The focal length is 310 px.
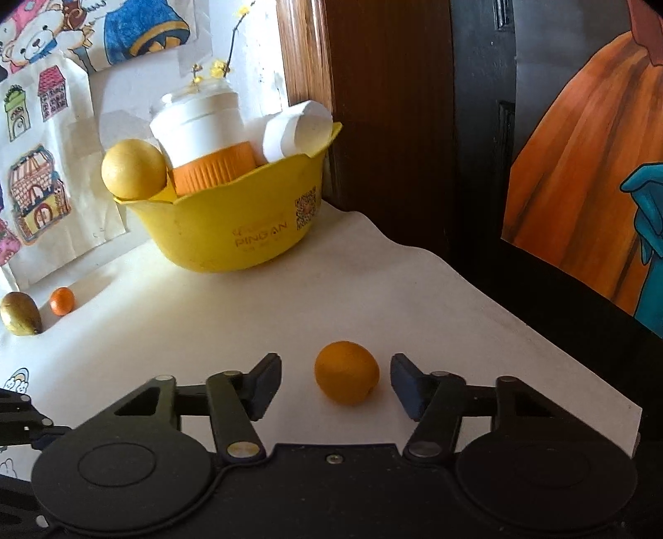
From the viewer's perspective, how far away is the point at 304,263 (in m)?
0.264

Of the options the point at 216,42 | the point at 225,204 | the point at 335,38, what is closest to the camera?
the point at 225,204

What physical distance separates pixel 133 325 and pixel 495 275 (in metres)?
0.498

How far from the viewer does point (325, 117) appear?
236 mm

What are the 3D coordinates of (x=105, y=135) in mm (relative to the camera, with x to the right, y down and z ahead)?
(-262, -173, 251)

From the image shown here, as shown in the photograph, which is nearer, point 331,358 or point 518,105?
point 331,358

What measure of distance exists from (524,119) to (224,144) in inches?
13.67

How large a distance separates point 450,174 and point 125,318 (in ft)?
1.500

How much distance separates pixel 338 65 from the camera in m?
0.246

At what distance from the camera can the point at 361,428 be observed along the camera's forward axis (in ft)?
0.493

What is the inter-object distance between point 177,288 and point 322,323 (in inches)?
5.69

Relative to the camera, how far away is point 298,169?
208 millimetres

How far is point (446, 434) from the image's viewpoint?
0.198 feet

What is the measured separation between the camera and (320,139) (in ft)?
0.776

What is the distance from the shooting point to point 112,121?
24.8 centimetres

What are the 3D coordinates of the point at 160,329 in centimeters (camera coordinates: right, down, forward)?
(-13.9, 3.5, 21.9)

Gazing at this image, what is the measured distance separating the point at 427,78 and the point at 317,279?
296mm

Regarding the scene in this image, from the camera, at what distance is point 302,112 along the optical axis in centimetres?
22.0

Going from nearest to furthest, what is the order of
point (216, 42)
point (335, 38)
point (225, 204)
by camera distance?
point (225, 204) → point (335, 38) → point (216, 42)

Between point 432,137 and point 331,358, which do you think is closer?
point 331,358

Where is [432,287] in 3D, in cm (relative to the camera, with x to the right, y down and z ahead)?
(7.3, 0.0, 22.5)

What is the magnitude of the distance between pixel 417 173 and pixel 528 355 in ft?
0.948

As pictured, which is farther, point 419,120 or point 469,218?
point 469,218
